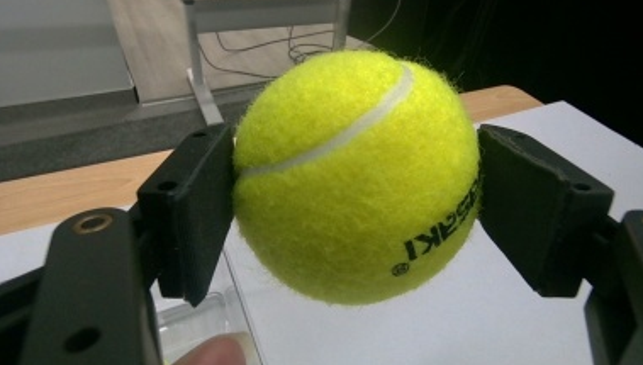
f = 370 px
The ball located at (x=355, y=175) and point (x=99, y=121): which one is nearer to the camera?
ball located at (x=355, y=175)
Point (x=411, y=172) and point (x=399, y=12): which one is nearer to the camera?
point (x=411, y=172)
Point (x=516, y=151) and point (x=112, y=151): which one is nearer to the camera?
point (x=516, y=151)
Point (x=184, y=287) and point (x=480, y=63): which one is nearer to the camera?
point (x=184, y=287)
